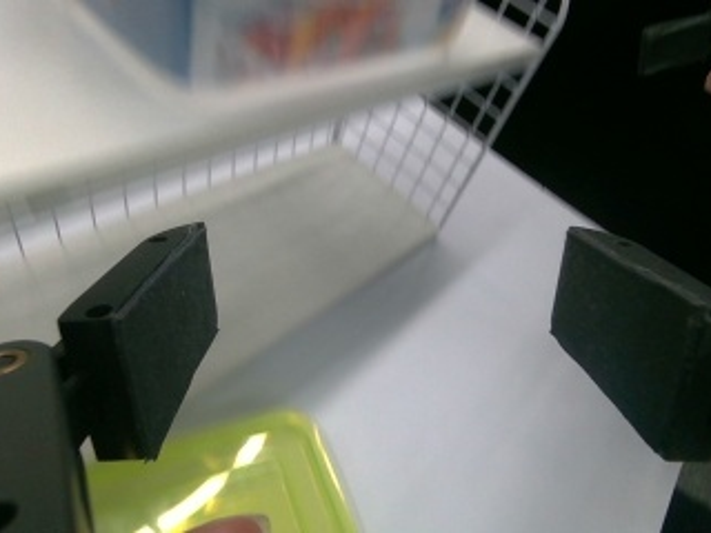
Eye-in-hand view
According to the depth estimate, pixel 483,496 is 13 inches from the camera.
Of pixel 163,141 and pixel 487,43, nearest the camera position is pixel 163,141.
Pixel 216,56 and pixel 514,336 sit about 14 inches from each other.
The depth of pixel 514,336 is 17 inches.
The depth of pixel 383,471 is 12 inches.
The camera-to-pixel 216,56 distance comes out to 7 inches.
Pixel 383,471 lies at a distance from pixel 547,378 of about 7 inches.
